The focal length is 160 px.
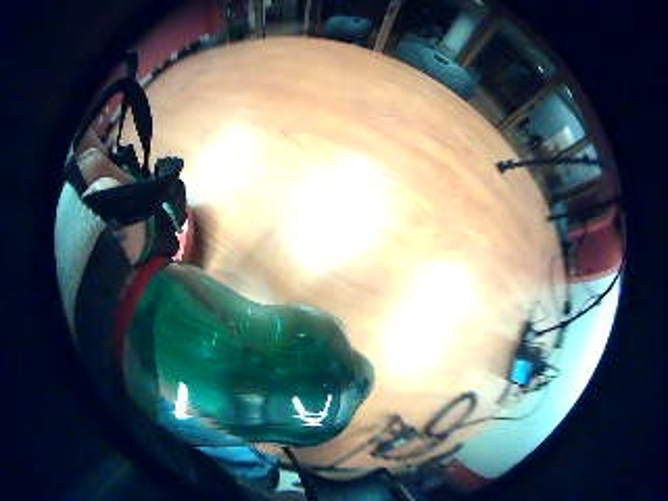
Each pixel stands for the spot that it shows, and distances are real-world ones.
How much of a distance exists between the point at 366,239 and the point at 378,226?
0.080 ft

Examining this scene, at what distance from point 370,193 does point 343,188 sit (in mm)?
37

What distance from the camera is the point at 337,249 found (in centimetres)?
19.0

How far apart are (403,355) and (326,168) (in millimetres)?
286

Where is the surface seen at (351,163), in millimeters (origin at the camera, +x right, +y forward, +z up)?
(18, 207, 109)

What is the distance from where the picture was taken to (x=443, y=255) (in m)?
0.211

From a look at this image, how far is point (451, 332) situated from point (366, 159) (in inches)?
12.05

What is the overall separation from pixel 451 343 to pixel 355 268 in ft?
0.713

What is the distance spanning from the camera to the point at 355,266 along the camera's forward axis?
0.626 feet

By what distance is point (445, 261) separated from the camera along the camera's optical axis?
0.690 ft

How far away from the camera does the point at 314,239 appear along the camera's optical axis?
0.615 ft

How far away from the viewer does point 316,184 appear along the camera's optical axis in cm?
19.6

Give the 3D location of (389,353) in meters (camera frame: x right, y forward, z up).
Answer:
(0.069, 0.181, -0.155)

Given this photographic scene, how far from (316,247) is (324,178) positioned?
91 millimetres

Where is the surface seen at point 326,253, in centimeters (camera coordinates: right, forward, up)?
(-1.5, 18.8, -1.5)

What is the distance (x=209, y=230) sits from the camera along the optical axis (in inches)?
6.60

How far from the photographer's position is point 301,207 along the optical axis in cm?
18.9

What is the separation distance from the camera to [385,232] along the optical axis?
0.202 meters
